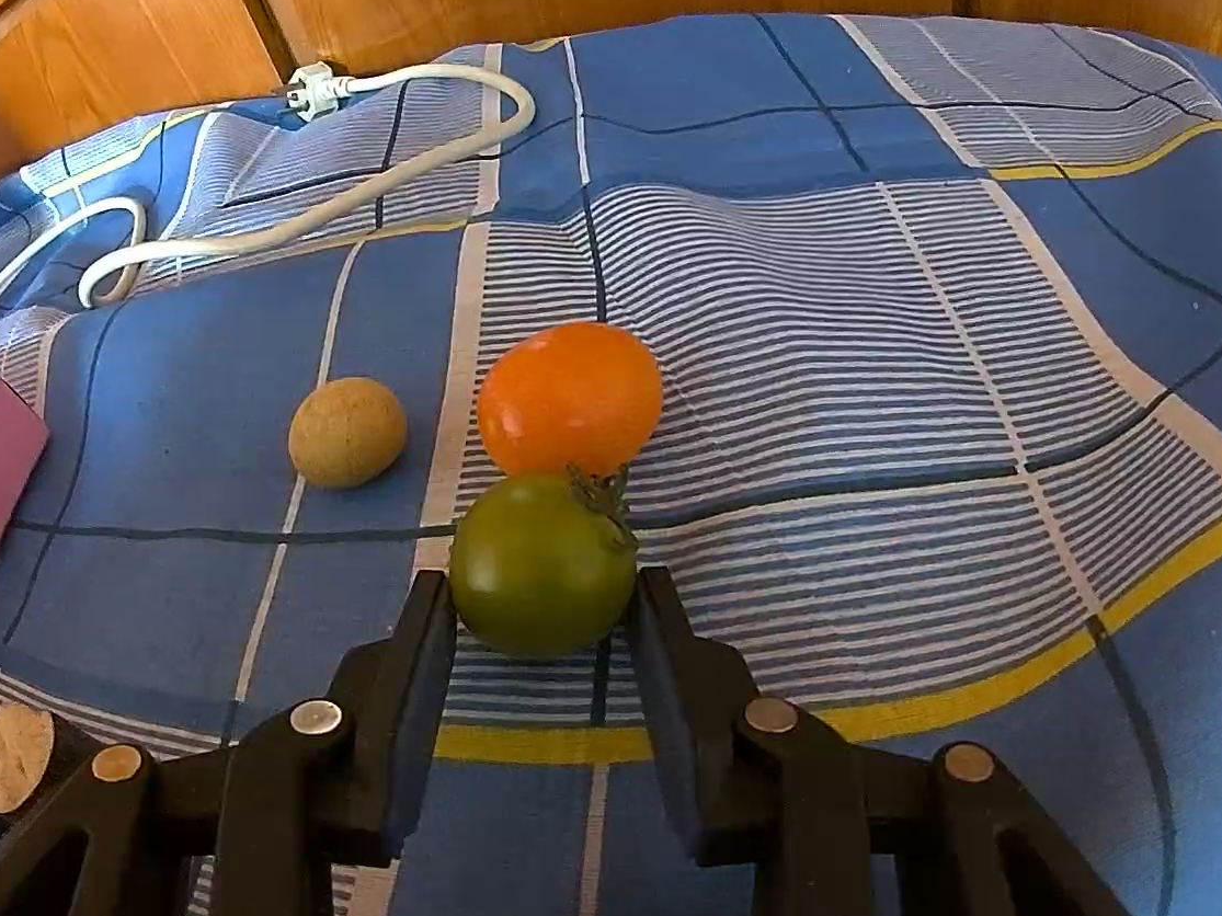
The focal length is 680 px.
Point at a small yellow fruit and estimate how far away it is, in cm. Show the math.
Position in the image: (350, 427)
Edges: (322, 385), (368, 479)
Size in pixels = sqrt((368 - 322)**2 + (479 - 385)**2) = 105 px
Actual size ~ 2.4 cm
Distance from the camera = focal length * actual size / size in pixels = 680 * 2.4 / 105 = 15.5 cm
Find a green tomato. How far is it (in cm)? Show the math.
Position in the image: (539, 561)
Edges: (472, 505), (603, 636)
Size in pixels = sqrt((603 - 472)**2 + (636 - 505)**2) = 185 px
Actual size ~ 3.1 cm
Distance from the camera = focal length * actual size / size in pixels = 680 * 3.1 / 185 = 11.4 cm
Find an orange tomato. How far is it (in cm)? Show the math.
Position in the image: (575, 392)
Edges: (478, 399), (661, 399)
Size in pixels = 661 - 478 = 183 px
Actual size ~ 3.7 cm
Distance from the camera = focal length * actual size / size in pixels = 680 * 3.7 / 183 = 13.7 cm
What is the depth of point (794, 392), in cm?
14.5
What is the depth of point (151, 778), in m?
0.063
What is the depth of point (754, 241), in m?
0.179
